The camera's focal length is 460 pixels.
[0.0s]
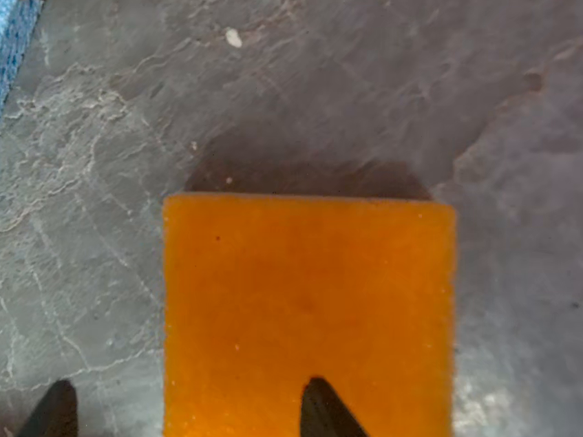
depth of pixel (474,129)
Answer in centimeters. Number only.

13.5

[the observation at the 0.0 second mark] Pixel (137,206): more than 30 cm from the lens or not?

no

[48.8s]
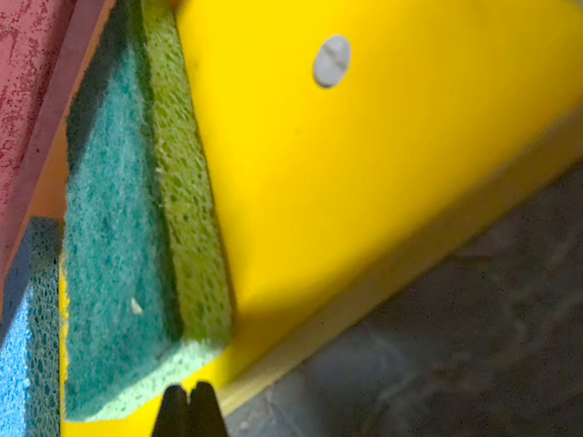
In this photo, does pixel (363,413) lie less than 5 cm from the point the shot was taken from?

no

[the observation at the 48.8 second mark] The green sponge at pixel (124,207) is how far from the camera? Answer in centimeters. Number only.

11.8

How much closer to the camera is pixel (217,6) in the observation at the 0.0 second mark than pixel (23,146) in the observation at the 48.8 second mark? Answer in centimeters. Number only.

35.1

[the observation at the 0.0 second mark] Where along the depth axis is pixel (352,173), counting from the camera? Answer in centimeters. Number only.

13.7

